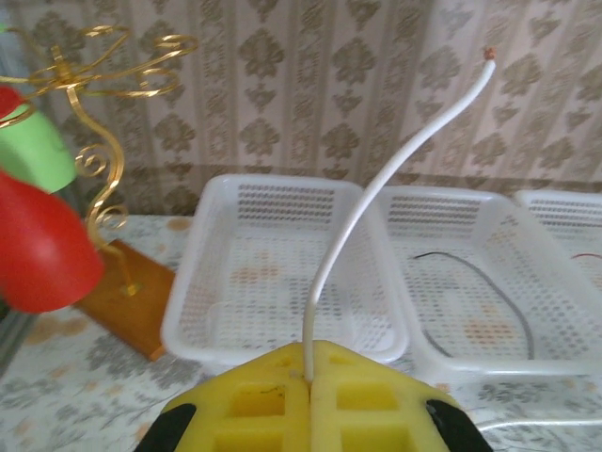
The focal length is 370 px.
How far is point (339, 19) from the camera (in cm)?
52.4
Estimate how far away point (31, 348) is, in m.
0.46
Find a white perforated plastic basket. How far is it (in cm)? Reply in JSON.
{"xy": [571, 216], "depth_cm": 70.2}
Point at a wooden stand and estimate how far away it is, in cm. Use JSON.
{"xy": [133, 317], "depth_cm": 48.6}
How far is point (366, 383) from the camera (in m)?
0.07
